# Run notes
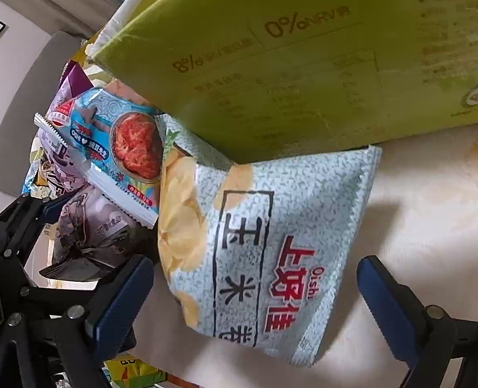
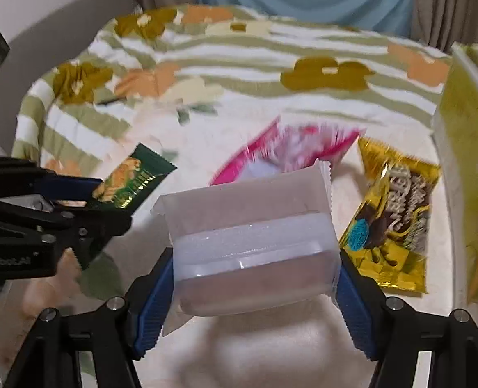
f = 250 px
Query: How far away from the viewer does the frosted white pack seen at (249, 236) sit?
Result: approximately 11 cm
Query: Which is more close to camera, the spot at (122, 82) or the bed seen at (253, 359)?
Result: the bed seen at (253, 359)
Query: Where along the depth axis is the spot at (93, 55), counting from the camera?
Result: approximately 75 cm
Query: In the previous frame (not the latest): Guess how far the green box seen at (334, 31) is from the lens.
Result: approximately 5 cm
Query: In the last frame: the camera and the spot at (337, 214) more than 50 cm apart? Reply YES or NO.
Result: NO
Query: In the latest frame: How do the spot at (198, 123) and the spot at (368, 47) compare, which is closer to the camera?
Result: the spot at (198, 123)
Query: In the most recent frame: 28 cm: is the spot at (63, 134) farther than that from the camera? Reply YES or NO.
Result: YES
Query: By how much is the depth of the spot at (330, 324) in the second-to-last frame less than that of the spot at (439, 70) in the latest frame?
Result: 46 cm
